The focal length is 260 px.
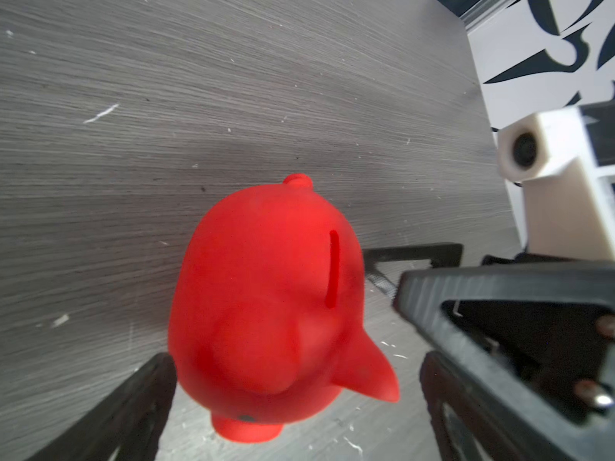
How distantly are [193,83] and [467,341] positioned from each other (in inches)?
8.96

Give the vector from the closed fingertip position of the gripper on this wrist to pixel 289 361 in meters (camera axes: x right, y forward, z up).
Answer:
(0.000, -0.005, 0.005)

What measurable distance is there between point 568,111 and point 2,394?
0.975ft

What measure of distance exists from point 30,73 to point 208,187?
0.12m

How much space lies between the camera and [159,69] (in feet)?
0.59

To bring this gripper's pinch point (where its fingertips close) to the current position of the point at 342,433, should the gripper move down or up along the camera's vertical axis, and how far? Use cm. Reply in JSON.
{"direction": "down", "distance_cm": 10.9}

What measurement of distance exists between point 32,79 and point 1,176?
57mm

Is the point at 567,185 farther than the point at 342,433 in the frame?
No

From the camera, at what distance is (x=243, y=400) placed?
0.299ft

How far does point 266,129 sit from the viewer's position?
0.23 meters

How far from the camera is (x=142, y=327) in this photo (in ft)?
0.49

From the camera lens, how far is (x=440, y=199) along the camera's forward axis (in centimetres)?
39.2

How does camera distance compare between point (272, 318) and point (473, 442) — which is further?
point (272, 318)

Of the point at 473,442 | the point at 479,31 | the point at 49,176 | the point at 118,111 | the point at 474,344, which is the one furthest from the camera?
the point at 479,31

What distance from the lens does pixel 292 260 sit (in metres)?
0.10

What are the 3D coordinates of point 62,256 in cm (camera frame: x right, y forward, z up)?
(-13.4, 13.2, -1.3)

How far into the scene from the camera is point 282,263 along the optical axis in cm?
10.1

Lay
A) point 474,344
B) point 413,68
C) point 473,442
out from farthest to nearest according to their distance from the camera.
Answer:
point 413,68 → point 474,344 → point 473,442

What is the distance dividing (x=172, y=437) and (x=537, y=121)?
0.26 metres

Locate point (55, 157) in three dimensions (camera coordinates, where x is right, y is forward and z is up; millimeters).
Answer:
(-145, 137, 39)

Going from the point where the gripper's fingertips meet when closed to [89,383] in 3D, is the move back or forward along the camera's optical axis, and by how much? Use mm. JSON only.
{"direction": "forward", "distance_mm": 35}

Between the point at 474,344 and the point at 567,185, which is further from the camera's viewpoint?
the point at 567,185

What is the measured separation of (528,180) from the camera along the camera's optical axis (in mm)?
156

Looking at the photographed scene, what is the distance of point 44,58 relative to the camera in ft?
0.46

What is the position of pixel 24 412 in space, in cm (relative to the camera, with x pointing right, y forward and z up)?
(-13.5, 11.6, -8.1)

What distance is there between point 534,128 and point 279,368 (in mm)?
165

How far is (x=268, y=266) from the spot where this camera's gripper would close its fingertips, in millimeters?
36
